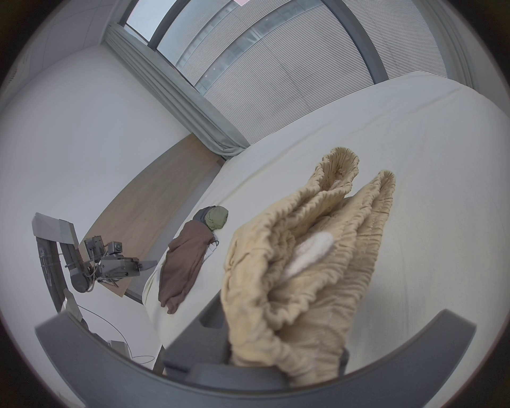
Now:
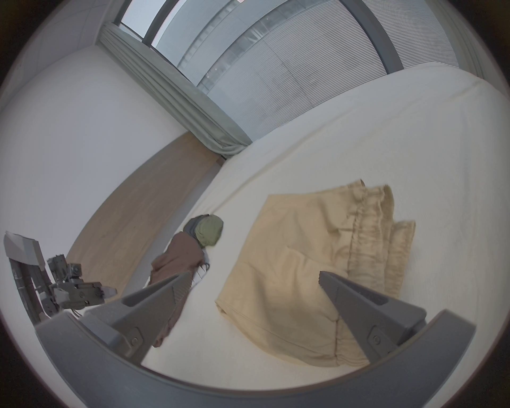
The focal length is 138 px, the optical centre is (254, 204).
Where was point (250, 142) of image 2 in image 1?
[248, 145]
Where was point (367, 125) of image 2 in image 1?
[339, 136]
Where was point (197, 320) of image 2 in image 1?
[210, 280]
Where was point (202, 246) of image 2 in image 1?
[211, 230]
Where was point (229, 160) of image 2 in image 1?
[228, 161]
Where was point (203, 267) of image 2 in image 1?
[213, 243]
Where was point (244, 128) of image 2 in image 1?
[243, 132]
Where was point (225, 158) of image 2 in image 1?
[225, 159]
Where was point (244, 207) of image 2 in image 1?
[245, 198]
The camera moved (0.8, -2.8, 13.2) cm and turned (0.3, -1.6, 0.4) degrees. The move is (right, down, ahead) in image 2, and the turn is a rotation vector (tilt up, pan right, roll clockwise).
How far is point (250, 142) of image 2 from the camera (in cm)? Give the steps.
In image 1: (248, 145)
Lens distortion: small
Without the rotation = (248, 145) rotated by (-0.3, 1.6, -0.4) degrees = (251, 146)
Disparity in y = 146 - 142 = 4 px, too small to triangulate
Depth by eye ~ 118.7 cm
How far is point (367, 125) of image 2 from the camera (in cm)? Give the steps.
In image 1: (339, 136)
Lens distortion: too large to triangulate
Depth by eye ~ 27.8 cm
